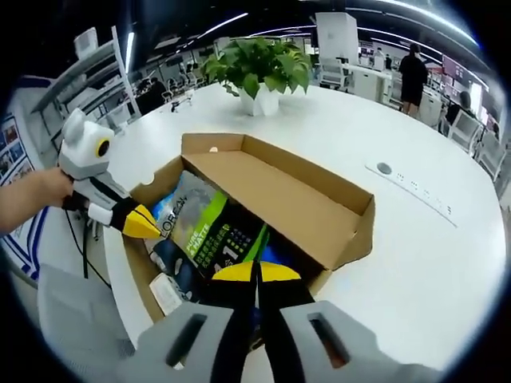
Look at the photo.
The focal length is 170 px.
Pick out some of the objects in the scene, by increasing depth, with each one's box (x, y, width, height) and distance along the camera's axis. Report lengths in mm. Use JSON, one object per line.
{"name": "small white box", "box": [149, 273, 35, 43], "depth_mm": 143}
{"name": "open cardboard box", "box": [124, 133, 251, 189], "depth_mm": 200}
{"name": "green potted plant", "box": [202, 38, 109, 78], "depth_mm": 415}
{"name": "white office chair", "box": [319, 57, 29, 33], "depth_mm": 2260}
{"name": "white office chair", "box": [186, 72, 11, 16], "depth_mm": 4653}

